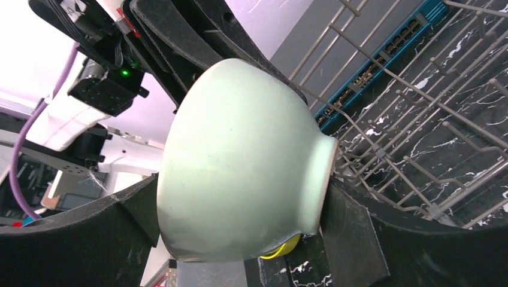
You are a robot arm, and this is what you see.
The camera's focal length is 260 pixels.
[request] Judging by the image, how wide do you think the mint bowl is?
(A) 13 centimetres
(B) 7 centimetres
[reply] B
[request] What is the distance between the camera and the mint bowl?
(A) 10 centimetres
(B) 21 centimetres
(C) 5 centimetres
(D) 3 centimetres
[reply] A
